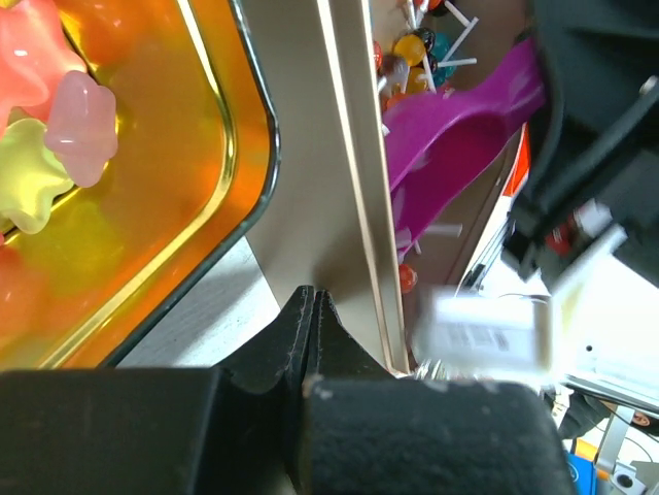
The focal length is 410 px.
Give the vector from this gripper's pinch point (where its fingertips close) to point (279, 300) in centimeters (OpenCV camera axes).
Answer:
(-1.5, 0.3, 2.2)

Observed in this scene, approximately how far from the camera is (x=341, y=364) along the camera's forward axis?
80 millimetres

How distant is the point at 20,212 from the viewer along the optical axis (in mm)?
82

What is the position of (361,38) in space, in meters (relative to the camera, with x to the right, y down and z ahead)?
(0.007, -0.041, 0.077)

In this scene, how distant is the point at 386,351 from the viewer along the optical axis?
0.469ft

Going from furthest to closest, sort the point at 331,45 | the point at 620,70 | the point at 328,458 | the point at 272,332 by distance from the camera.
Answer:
the point at 620,70, the point at 272,332, the point at 331,45, the point at 328,458

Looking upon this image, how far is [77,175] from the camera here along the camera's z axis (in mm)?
85

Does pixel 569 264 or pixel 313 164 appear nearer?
pixel 313 164

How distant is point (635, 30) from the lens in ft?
0.476

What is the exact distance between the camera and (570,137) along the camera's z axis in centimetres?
14.3

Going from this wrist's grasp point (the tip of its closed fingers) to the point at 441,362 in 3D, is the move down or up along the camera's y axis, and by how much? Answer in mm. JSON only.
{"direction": "down", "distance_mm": 19}

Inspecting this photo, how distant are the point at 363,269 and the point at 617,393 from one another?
867 millimetres

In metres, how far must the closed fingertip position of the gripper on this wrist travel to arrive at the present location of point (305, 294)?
0.018

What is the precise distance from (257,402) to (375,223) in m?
0.072

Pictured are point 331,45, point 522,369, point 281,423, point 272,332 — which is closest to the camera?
point 281,423

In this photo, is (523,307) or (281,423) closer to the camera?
(281,423)

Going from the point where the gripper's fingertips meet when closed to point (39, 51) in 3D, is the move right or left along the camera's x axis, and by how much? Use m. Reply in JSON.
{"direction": "left", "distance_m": 0.049}

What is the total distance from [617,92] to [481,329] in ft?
0.325

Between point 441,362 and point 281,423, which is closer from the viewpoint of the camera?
point 281,423

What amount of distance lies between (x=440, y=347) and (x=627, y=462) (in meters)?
0.944

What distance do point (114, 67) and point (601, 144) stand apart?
0.139m

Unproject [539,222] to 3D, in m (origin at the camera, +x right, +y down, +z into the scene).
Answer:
(0.071, -0.010, 0.134)

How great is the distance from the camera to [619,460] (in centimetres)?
79.0

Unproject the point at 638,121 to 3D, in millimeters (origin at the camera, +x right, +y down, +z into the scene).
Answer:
(100, -42, 128)

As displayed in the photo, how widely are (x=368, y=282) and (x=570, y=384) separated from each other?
33.35 inches

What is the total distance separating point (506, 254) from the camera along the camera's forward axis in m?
0.180

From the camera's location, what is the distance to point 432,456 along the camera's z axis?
0.096ft
